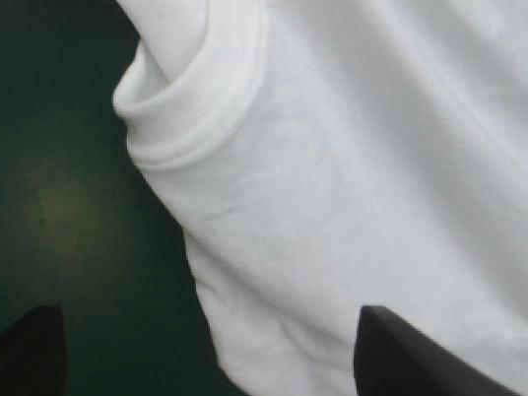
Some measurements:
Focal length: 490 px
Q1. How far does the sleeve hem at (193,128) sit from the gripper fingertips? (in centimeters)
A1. 9.4 cm

